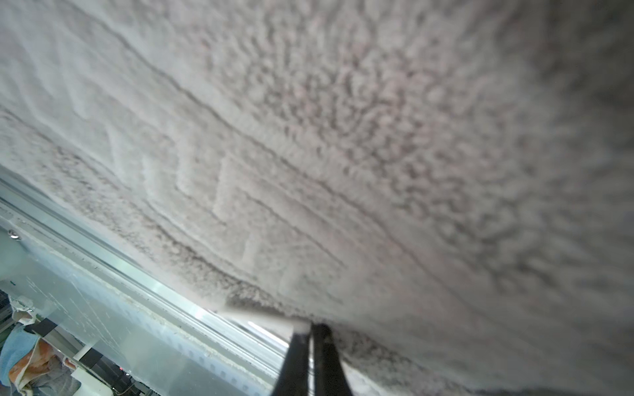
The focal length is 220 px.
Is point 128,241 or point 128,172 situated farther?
point 128,241

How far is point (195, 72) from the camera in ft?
0.161

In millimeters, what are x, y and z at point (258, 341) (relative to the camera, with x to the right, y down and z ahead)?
(-30, 80, 133)

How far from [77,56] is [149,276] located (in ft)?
0.406

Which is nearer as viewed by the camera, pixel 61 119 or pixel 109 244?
pixel 61 119

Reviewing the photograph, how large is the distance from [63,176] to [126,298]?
0.399ft

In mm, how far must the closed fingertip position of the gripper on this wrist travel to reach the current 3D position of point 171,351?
198

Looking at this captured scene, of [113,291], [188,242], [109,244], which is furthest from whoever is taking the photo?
[113,291]

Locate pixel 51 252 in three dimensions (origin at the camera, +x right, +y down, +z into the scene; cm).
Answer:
(-20.6, 3.9, 17.7)

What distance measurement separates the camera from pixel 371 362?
9.0 cm

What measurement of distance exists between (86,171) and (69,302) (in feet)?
1.046

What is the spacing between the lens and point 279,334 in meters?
0.119

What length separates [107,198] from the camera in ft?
0.281

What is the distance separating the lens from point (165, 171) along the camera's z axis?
2.49 inches

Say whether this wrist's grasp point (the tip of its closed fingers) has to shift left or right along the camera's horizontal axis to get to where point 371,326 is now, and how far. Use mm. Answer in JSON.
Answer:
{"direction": "right", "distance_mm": 23}

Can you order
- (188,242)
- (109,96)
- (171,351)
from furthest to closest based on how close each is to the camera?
(171,351) > (188,242) > (109,96)

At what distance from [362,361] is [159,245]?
0.096 meters

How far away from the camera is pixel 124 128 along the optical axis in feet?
0.199

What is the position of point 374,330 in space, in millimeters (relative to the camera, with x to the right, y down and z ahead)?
(23, 43, 79)

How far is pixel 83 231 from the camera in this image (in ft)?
0.461

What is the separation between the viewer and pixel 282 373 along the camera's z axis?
65 millimetres

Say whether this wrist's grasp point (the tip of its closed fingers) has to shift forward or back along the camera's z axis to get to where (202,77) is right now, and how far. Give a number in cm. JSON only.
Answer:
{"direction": "back", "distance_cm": 4.5}

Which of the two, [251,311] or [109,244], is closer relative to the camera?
[251,311]

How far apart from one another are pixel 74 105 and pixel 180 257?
5.9 centimetres

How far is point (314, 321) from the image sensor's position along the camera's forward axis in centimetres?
8.8

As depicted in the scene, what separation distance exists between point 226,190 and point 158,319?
0.170m

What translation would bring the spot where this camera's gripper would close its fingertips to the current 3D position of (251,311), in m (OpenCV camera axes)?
(-0.025, -0.004, 0.005)
